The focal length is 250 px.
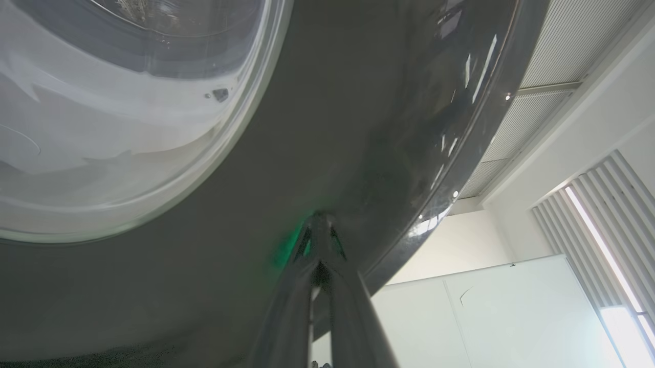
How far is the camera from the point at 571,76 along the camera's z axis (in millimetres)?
1713

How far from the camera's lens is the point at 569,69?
5.444 ft
